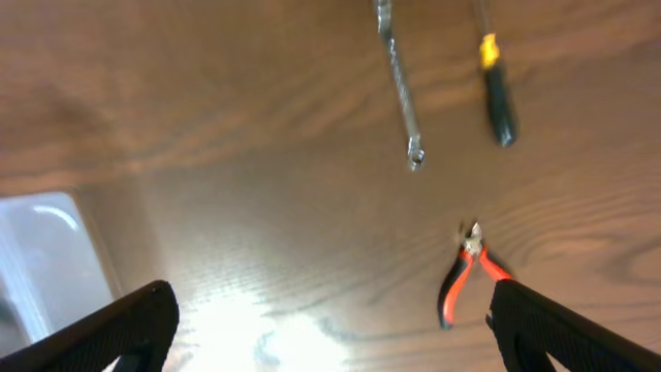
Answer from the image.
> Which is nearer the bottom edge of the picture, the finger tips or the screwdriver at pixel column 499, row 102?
The finger tips
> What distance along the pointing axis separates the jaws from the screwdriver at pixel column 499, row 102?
24.2 centimeters
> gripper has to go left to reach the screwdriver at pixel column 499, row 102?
No
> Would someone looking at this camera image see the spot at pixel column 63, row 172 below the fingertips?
No
